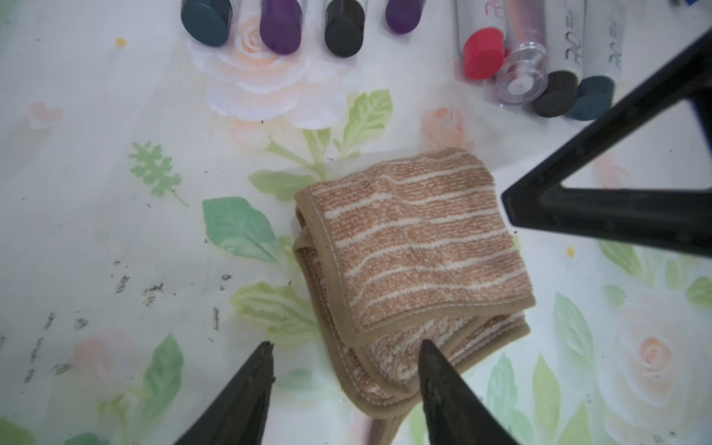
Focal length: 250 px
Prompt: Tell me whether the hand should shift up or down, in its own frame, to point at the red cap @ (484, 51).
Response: Up.

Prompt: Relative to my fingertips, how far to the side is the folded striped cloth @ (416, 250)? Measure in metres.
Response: Right by 0.04 m.

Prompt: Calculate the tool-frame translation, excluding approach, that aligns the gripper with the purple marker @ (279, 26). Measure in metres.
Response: Left by 0.05 m; up by 0.12 m.

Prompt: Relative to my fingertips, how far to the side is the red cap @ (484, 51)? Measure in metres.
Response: Right by 0.10 m.

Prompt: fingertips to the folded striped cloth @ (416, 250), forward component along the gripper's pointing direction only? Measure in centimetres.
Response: 5 cm.

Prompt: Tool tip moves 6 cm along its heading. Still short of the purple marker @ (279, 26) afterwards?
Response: Yes.

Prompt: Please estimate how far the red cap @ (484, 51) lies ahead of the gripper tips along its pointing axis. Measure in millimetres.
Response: 154 mm.

